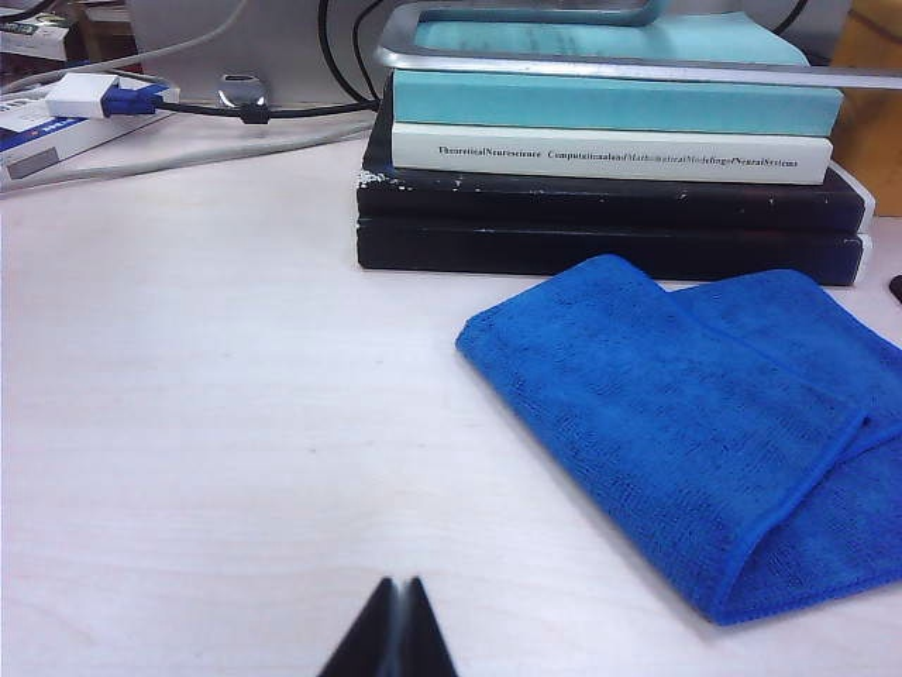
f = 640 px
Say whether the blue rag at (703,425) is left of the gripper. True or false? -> false
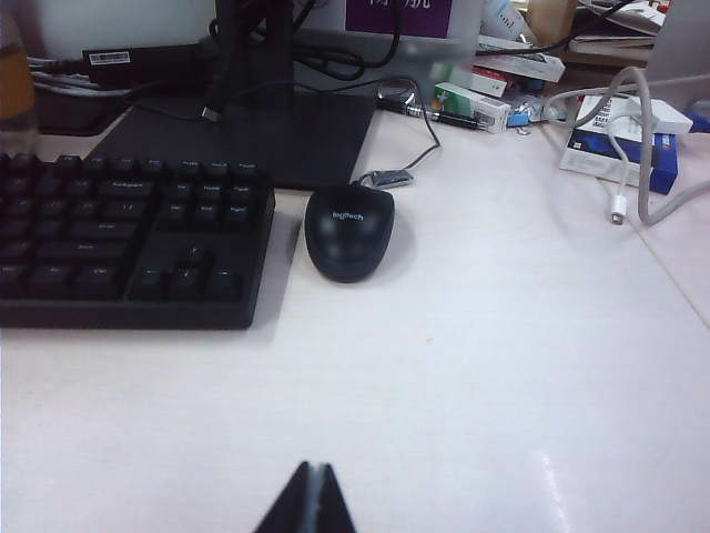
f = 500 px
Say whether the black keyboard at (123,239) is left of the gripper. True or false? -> true
